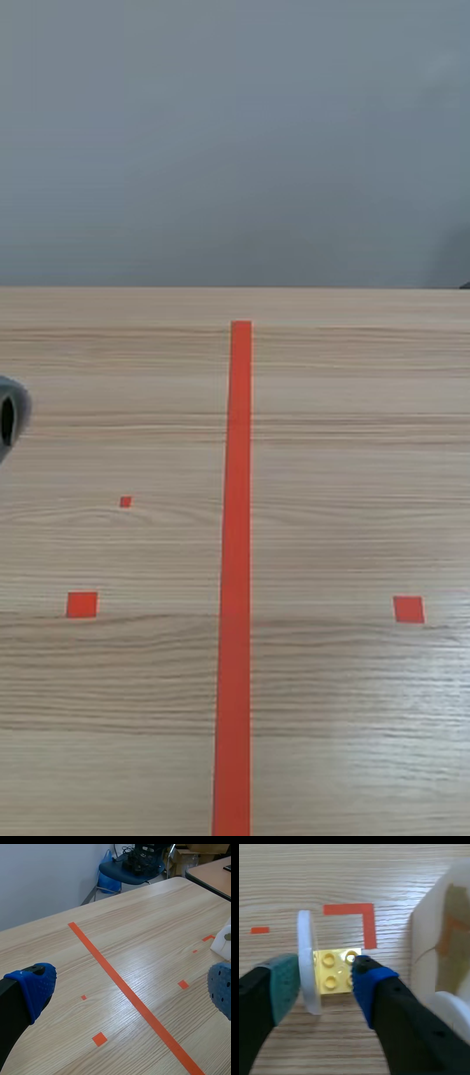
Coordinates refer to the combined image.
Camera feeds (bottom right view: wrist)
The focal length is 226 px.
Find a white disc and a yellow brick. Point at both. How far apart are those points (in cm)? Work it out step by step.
White disc: at (307, 963), depth ≈ 12.0 cm
Yellow brick: at (334, 970), depth ≈ 16.0 cm
Offset in the image plane ≈ 1.4 cm
Depth offset = 16.0 − 12.0 = 4.0 cm
Distance = √(offset in the image plane² + depth offset²) = √(1.4² + 4.0²) = 4.2 cm
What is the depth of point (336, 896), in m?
0.21
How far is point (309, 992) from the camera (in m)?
0.12
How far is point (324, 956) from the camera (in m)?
0.16
